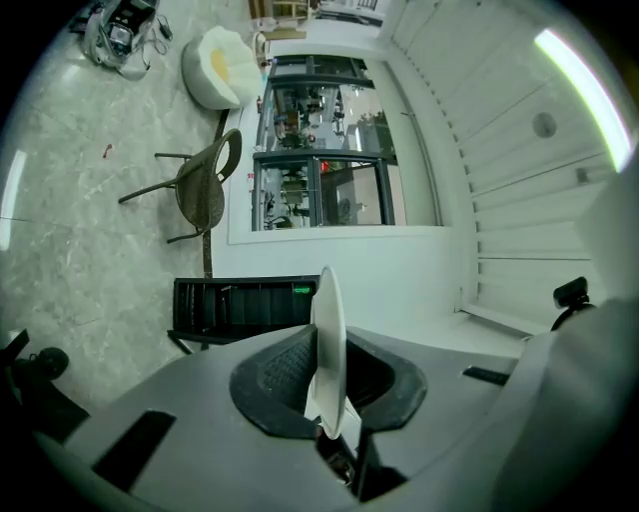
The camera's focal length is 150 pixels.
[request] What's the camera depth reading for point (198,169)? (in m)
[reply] 0.47
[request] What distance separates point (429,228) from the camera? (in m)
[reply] 1.33
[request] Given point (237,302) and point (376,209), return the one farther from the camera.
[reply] point (376,209)
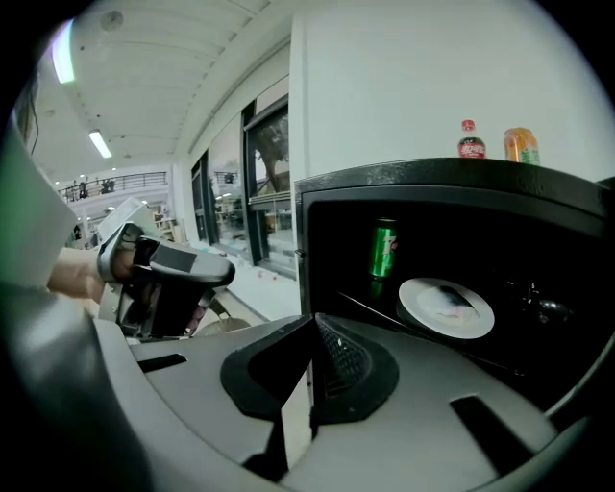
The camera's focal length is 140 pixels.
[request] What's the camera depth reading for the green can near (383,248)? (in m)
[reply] 0.25
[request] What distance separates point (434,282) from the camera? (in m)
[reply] 0.20
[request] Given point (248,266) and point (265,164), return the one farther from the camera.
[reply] point (248,266)
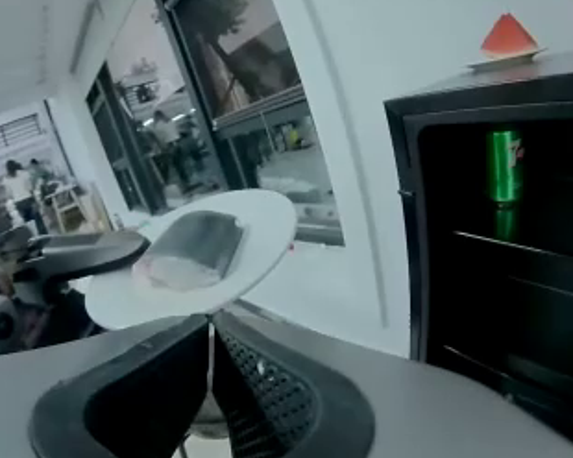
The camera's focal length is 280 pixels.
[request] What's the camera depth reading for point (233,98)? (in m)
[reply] 1.32
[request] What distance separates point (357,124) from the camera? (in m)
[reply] 0.69
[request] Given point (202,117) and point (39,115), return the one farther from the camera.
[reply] point (39,115)
